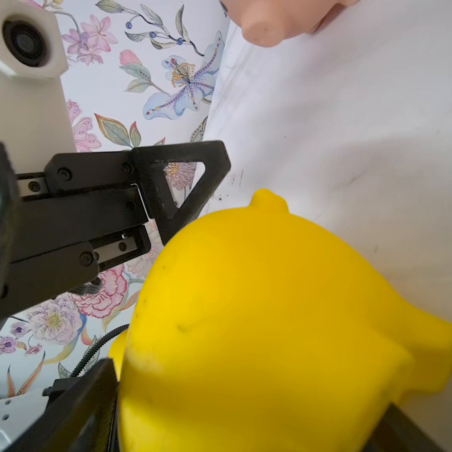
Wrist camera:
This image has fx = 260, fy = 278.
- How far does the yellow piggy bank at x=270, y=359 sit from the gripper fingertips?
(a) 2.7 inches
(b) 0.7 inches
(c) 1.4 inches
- c
